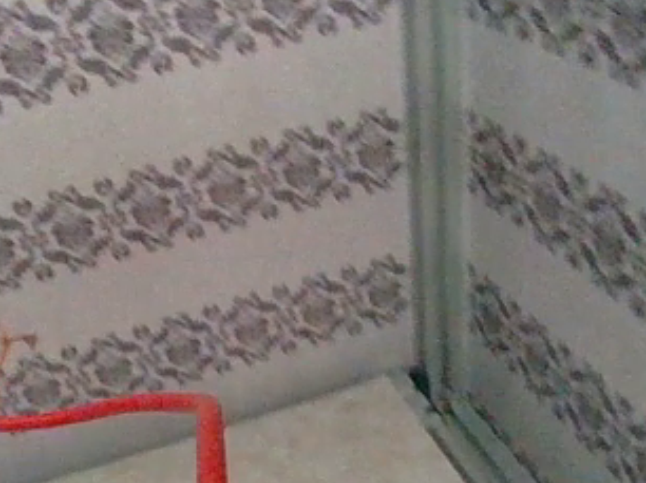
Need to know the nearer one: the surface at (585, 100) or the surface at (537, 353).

The surface at (585, 100)

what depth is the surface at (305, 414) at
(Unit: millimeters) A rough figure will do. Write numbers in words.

Seven hundred five millimetres

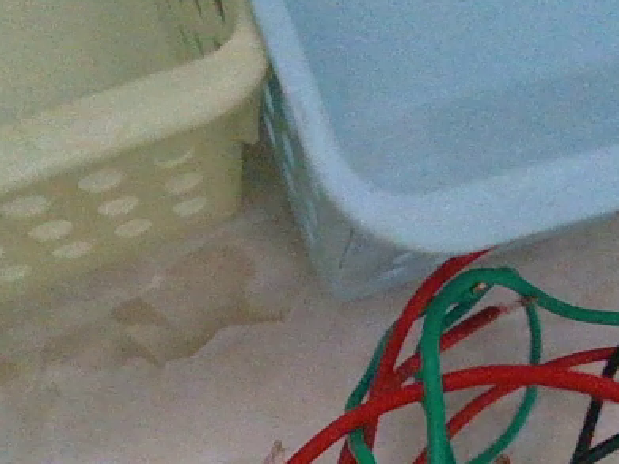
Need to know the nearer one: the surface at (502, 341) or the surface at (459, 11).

The surface at (502, 341)

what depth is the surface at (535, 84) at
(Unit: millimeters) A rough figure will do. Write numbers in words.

Two hundred millimetres

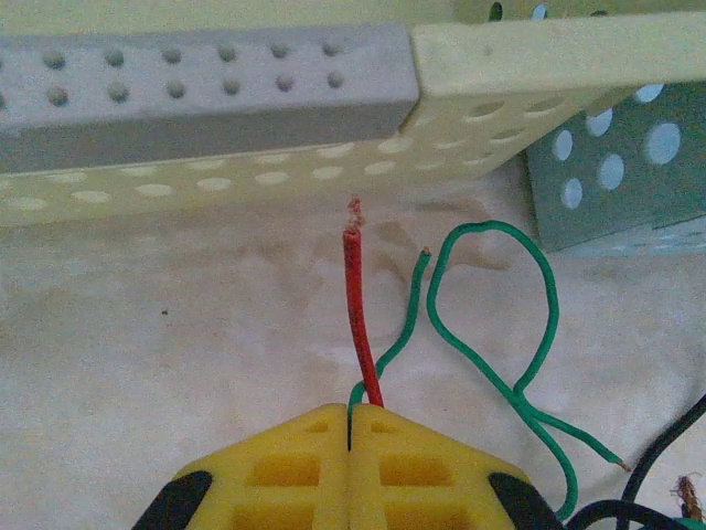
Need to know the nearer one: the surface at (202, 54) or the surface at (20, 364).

The surface at (202, 54)

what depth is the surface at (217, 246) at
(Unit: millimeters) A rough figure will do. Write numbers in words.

One hundred twenty-nine millimetres

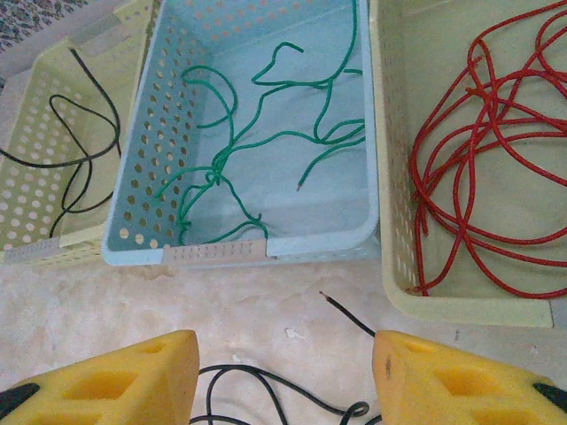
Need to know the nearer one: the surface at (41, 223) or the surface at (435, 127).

The surface at (435, 127)

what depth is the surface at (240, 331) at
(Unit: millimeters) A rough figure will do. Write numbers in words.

Two hundred eighty-four millimetres

